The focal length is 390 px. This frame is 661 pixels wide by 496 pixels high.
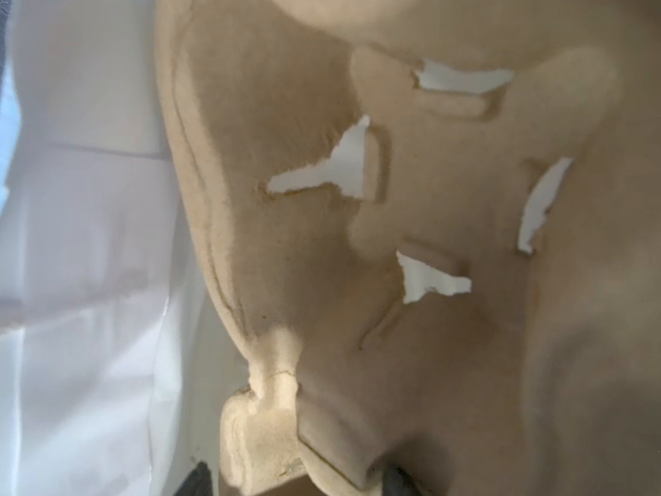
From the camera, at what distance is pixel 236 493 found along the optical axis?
106 mm

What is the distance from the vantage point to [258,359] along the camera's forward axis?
106 millimetres

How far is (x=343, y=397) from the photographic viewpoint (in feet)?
0.31

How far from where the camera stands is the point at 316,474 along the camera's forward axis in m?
0.09

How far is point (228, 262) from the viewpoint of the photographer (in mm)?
100

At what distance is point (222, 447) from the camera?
10.3 cm

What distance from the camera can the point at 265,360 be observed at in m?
0.11
